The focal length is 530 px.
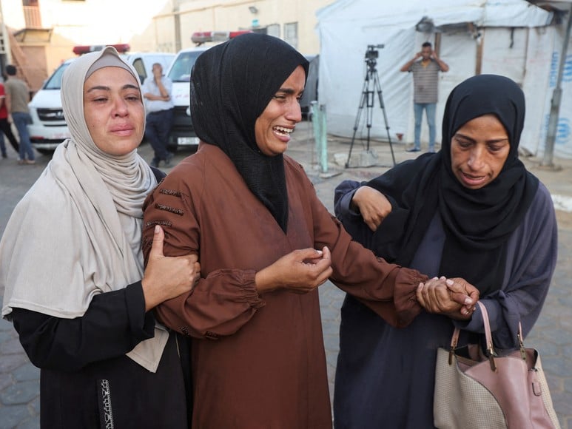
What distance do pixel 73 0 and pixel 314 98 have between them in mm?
19005

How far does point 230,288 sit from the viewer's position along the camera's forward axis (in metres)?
1.37

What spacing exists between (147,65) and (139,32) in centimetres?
1983

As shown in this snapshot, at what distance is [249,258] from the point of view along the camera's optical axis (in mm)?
1463

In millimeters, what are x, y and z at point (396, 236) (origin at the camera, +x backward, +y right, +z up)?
(-1914, 399, -79)

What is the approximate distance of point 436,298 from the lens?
66.4 inches

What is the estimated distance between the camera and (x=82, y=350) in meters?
1.39

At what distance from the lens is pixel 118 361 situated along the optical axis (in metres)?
1.53

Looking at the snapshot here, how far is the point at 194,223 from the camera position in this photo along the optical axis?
1424 millimetres

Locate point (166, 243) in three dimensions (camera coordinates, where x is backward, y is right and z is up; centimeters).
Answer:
(-142, -32, -8)

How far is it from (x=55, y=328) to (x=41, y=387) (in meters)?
0.33

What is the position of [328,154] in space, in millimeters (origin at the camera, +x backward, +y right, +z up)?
(-10618, 857, 1188)

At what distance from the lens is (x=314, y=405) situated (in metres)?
1.68

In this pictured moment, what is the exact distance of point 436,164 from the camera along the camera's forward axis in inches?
75.9

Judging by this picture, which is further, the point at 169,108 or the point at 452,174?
the point at 169,108

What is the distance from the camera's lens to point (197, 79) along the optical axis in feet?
4.98

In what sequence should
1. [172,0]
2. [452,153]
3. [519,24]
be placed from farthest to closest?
[172,0] > [519,24] > [452,153]

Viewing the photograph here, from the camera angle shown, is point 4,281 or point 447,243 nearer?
point 4,281

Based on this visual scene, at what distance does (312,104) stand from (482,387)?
25.3 ft

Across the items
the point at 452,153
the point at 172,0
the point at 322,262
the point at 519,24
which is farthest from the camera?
the point at 172,0

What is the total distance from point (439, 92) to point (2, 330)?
30.9ft

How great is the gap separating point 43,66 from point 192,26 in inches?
350
